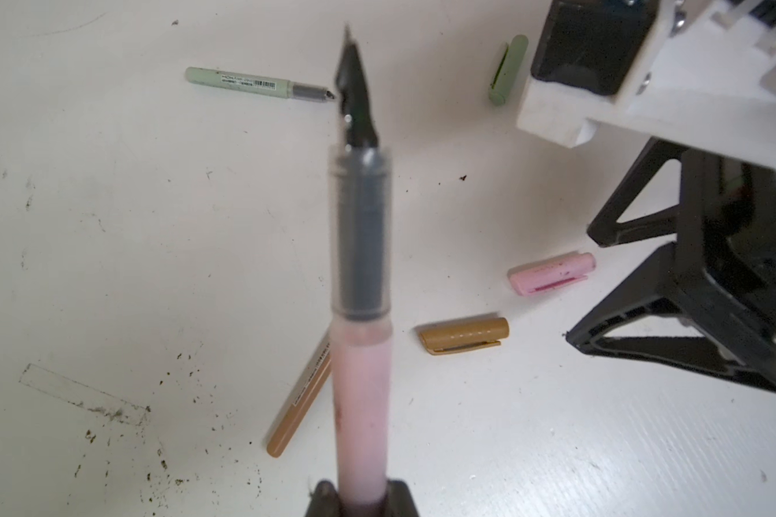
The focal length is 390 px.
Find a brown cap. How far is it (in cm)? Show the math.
Pixel: (465, 335)
Edges: (422, 341), (508, 330)
Size in pixels = √((508 − 422)² + (341 − 330)²) = 87 px
True size ≈ 5.6 cm
Distance = focal length × true size ÷ size in pixels = 390 × 5.6 ÷ 87 = 25.1 cm
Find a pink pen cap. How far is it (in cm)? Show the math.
Pixel: (554, 273)
Edges: (511, 284), (595, 262)
Size in pixels = √((595 − 511)² + (284 − 262)²) = 87 px
True size ≈ 6.1 cm
Distance = focal length × true size ÷ size in pixels = 390 × 6.1 ÷ 87 = 27.3 cm
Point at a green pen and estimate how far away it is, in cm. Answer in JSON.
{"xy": [230, 80], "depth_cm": 29.4}
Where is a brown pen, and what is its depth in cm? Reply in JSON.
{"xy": [315, 374], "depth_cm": 24.5}
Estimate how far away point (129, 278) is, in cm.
26.0
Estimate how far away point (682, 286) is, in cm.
14.3
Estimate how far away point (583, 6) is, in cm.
12.8
